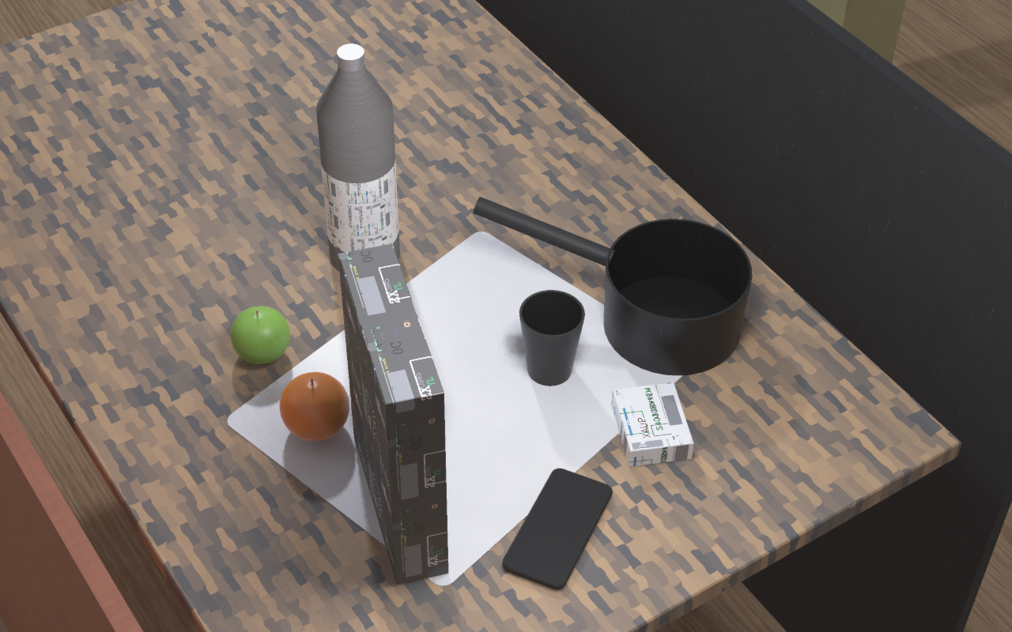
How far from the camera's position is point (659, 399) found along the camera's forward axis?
1861 millimetres

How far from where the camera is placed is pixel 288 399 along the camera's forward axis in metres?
1.811

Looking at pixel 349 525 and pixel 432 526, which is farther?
pixel 349 525

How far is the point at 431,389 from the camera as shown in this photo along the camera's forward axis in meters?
1.523

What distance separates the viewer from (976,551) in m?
2.108

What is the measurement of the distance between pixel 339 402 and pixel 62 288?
1.415ft

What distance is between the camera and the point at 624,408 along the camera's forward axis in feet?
6.075

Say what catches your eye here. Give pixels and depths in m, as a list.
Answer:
- cup [551,335]: 1.837 m
- pot [660,285]: 2.023 m

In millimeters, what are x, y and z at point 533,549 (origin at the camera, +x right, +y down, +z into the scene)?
(29, 246, 1738)

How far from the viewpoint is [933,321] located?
1997mm

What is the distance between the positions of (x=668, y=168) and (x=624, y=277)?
16.61 inches

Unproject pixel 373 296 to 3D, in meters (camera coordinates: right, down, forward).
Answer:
(-0.129, -0.019, 1.607)

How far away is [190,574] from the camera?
1.723 m

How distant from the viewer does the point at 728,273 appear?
1981 mm

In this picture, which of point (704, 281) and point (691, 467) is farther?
point (704, 281)

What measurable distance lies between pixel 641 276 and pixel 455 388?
285 mm

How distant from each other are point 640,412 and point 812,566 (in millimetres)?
757

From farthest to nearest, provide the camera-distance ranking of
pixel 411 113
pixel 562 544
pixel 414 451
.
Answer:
pixel 411 113
pixel 562 544
pixel 414 451
